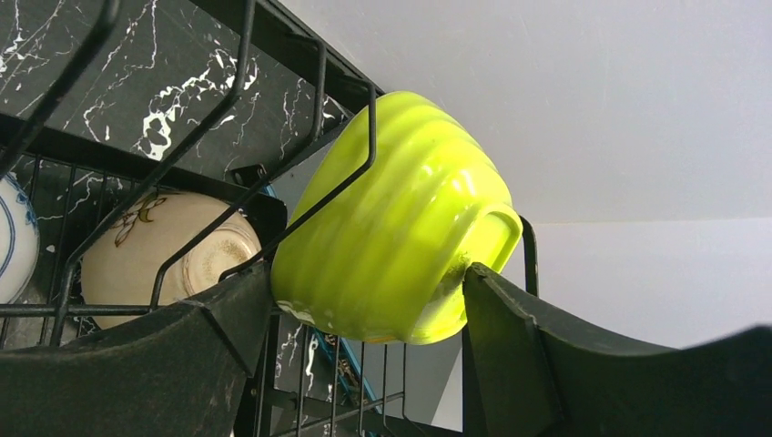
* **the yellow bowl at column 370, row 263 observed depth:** 118 mm
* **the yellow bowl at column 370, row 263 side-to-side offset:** right 3 mm
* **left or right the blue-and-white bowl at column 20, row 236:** left
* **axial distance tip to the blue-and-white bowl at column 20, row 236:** 38 mm
